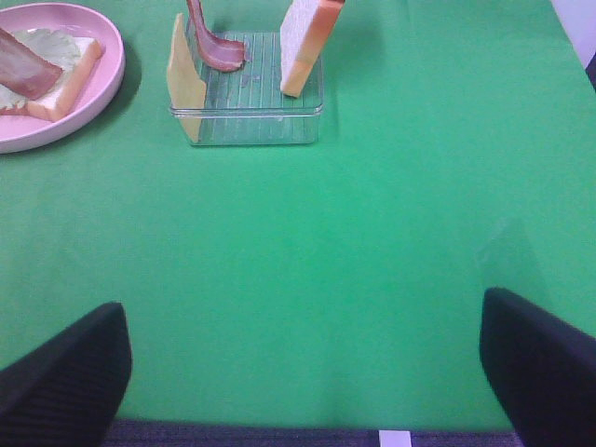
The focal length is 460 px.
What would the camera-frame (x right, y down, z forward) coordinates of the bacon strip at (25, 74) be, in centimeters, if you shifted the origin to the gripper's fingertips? -25.7, -15.6, 32.4
